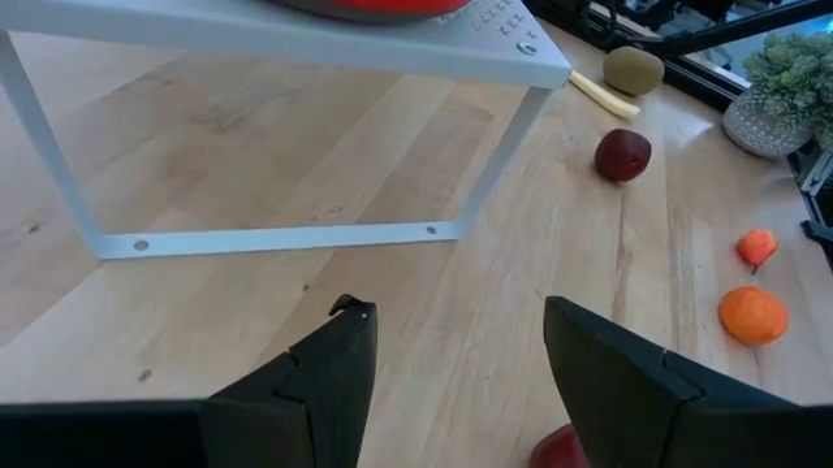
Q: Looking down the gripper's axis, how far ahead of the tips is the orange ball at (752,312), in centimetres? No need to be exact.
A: Approximately 17 cm
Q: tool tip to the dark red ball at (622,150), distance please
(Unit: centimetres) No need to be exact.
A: Approximately 33 cm
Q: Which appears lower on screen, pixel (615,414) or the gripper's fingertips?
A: Pixel (615,414)
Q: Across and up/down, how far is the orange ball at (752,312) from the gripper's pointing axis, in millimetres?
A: 235 mm to the right, 101 mm down
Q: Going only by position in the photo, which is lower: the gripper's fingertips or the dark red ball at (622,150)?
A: The gripper's fingertips
